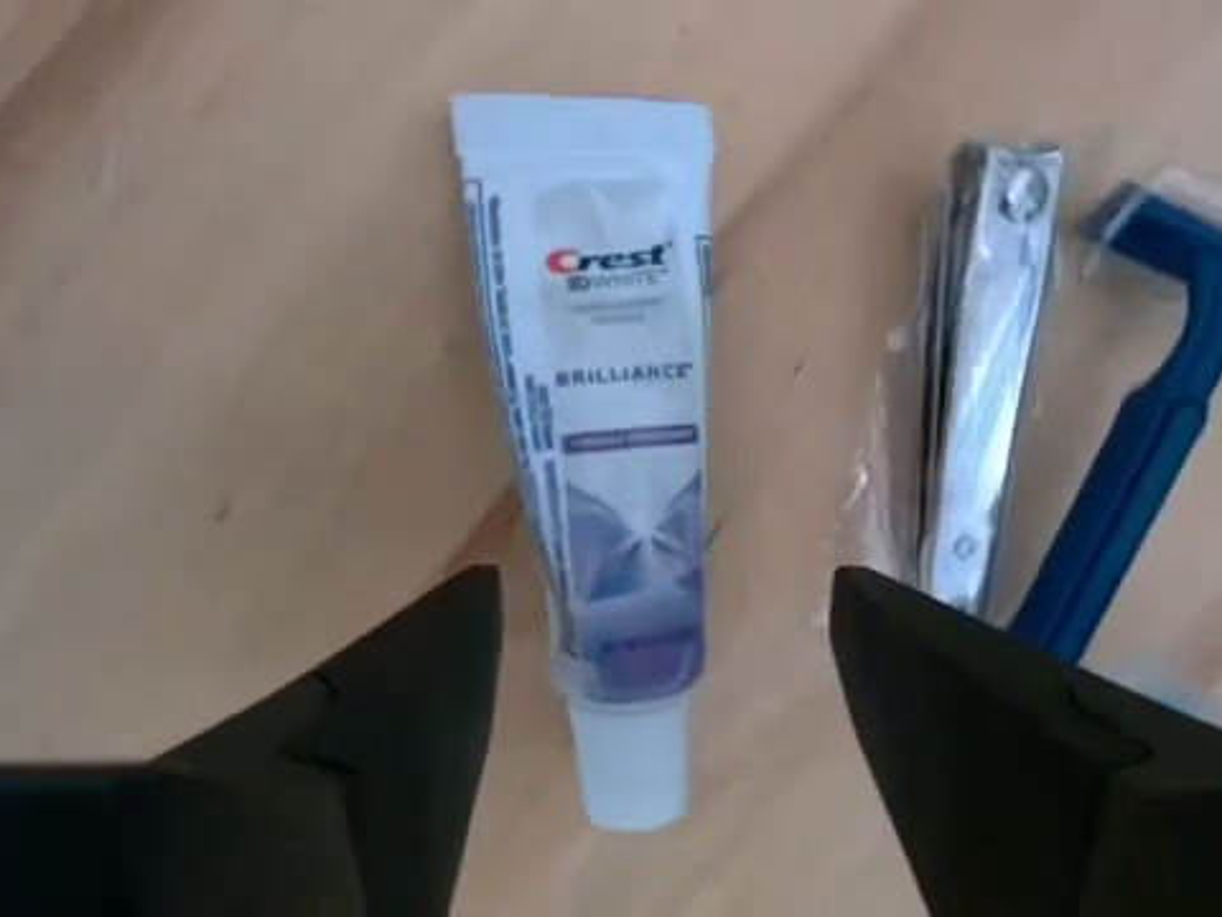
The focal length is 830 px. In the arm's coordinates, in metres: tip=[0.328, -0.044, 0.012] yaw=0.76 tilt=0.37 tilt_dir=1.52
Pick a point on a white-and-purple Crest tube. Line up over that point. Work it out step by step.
White-and-purple Crest tube: pixel (591, 434)
Spot straight below the gripper: (673, 609)
Gap right in the image: about -0.012 m
Gap up in the image: about 0.024 m
Image right, in the arm's axes = (cos(yaw), sin(yaw)) = (cos(0.76), sin(0.76)) = (0.725, 0.689)
Image up, in the arm's axes = (-sin(yaw), cos(yaw)) = (-0.689, 0.725)
Move = gap right * image right + gap up * image up = -0.012 * (0.725, 0.689) + 0.024 * (-0.689, 0.725) = (-0.025, 0.009) m
Target = tip + move = (0.328, -0.044) + (-0.025, 0.009) = (0.303, -0.035) m
Distance to move = sqrt((-0.025)^2 + 0.009^2) = 0.027 m
Lined up to begin with (within 0.02 m)? 0.027 >= 0.02, so no
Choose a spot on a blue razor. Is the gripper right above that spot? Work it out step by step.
Blue razor: pixel (1164, 434)
Spot straight below the gripper: (673, 609)
Gap right in the image: about 0.083 m
Gap up in the image: about 0.022 m
Image right, in the arm's axes = (cos(yaw), sin(yaw)) = (cos(0.76), sin(0.76)) = (0.725, 0.689)
Image up, in the arm's axes = (-sin(yaw), cos(yaw)) = (-0.689, 0.725)
Move = gap right * image right + gap up * image up = 0.083 * (0.725, 0.689) + 0.022 * (-0.689, 0.725) = (0.045, 0.073) m
Target = tip + move = (0.328, -0.044) + (0.045, 0.073) = (0.373, 0.029) m
Distance to move = sqrt(0.045^2 + 0.073^2) = 0.086 m
Lined up (within 0.02 m)? 0.086 >= 0.02, so no
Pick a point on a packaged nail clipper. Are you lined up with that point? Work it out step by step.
Packaged nail clipper: pixel (973, 383)
Spot straight below the gripper: (673, 609)
Gap right in the image: about 0.051 m
Gap up in the image: about 0.030 m
Image right, in the arm's axes = (cos(yaw), sin(yaw)) = (cos(0.76), sin(0.76)) = (0.725, 0.689)
Image up, in the arm's axes = (-sin(yaw), cos(yaw)) = (-0.689, 0.725)
Move = gap right * image right + gap up * image up = 0.051 * (0.725, 0.689) + 0.030 * (-0.689, 0.725) = (0.016, 0.057) m
Target = tip + move = (0.328, -0.044) + (0.016, 0.057) = (0.344, 0.013) m
Distance to move = sqrt(0.016^2 + 0.057^2) = 0.059 m
Lined up (within 0.02 m)? 0.059 >= 0.02, so no
